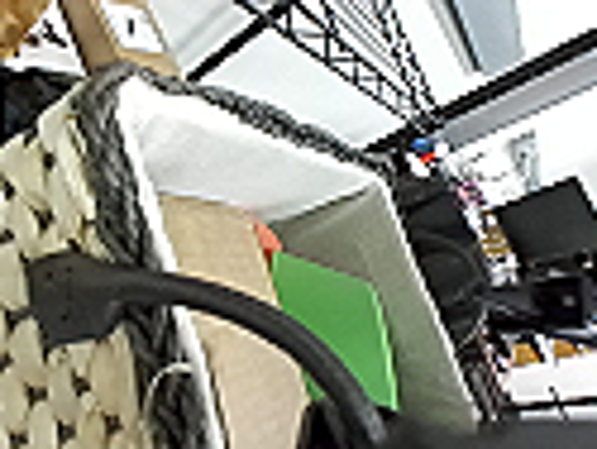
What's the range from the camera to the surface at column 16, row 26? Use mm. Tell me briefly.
I'd estimate 419 mm.

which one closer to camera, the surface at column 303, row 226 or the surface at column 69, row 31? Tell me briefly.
The surface at column 303, row 226 is the nearer one.

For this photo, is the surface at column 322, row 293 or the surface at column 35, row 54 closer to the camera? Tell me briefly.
Going with the surface at column 322, row 293.

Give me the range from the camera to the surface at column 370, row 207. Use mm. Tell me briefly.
It's about 435 mm away.

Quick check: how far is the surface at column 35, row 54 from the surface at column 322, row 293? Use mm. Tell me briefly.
About 452 mm, straight-line.

